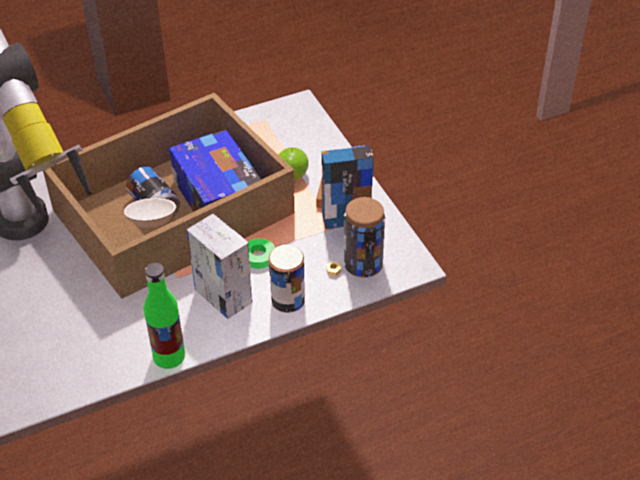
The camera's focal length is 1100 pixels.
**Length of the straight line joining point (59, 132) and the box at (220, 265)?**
1.93 m

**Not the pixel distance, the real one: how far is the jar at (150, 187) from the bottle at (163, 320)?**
0.41 m

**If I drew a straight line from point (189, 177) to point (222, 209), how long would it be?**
0.13 m

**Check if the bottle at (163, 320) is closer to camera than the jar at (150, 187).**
Yes

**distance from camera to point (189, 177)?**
2.18 m

